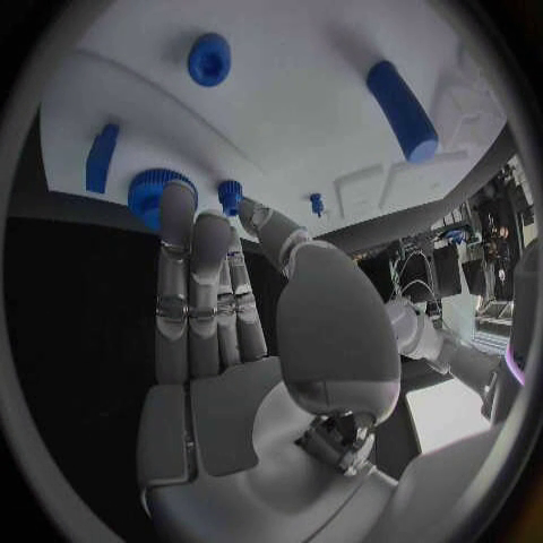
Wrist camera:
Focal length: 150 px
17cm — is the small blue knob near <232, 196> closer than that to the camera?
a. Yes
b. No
a. Yes
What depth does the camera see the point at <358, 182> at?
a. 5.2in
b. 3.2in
a. 5.2in
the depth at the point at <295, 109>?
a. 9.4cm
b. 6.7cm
b. 6.7cm
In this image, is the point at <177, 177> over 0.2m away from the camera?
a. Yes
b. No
b. No
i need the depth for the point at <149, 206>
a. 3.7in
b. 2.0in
a. 3.7in
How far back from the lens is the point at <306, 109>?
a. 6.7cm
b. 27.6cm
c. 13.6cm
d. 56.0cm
a. 6.7cm
